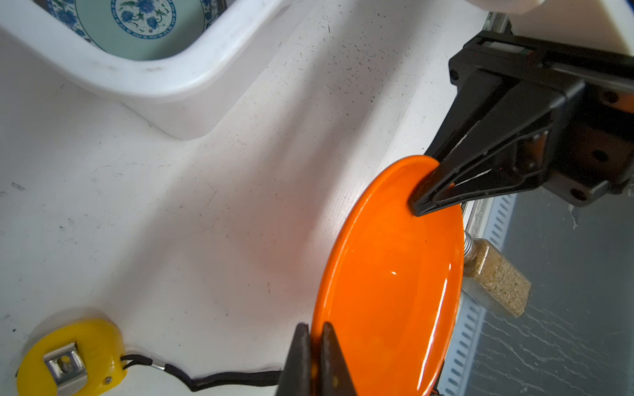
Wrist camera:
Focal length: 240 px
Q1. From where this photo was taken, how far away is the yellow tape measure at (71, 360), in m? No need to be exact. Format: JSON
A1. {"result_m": 0.17}

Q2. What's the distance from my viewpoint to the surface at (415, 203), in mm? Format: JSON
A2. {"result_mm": 145}

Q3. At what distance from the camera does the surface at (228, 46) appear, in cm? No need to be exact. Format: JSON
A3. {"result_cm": 11}

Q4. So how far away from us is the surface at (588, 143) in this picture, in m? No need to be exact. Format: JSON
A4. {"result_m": 0.13}

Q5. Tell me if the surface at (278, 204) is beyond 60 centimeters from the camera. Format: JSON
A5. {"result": false}

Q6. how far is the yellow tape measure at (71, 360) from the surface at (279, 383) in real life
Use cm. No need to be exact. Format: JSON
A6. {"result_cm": 21}

